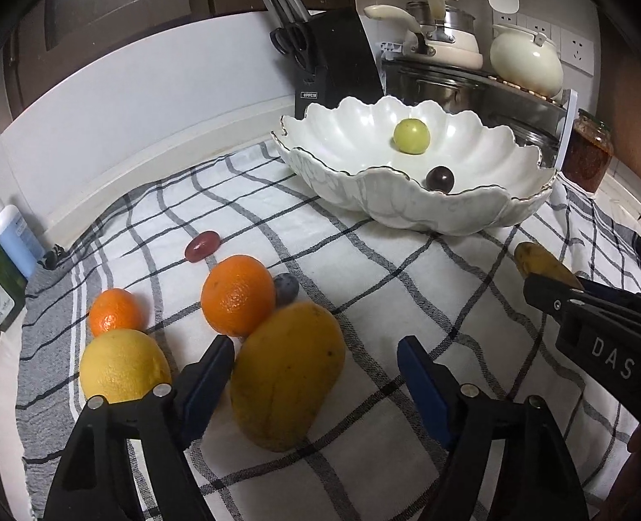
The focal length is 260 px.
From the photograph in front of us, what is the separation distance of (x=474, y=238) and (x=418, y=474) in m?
0.186

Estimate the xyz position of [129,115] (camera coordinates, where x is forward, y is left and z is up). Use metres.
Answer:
(0.268, 0.293, 0.230)

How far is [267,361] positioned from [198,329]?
0.258 feet

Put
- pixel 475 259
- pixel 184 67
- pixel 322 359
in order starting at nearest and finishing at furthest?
pixel 322 359, pixel 475 259, pixel 184 67

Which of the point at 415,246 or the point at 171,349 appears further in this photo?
the point at 415,246

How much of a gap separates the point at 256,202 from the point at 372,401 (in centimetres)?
21.6

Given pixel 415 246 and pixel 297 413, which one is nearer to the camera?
pixel 297 413

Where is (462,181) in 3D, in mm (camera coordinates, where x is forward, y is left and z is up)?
(255, -163, 92)

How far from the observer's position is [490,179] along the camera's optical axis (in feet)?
0.805

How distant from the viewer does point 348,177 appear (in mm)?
154

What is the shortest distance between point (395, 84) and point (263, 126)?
29.8cm

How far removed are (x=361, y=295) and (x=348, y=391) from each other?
64 mm

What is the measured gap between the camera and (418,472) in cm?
8.6

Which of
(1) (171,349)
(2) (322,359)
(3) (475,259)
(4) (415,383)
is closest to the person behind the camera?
(4) (415,383)

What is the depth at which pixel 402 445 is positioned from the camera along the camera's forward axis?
0.098 m

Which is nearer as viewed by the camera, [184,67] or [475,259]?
[475,259]

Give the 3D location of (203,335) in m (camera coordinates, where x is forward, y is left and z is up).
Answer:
(0.153, 0.077, -0.049)

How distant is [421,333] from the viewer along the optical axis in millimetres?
142

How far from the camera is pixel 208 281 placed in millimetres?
141

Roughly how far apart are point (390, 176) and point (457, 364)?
113mm

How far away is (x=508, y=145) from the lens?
231mm

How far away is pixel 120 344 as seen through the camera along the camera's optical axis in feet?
0.318

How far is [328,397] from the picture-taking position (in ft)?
0.397
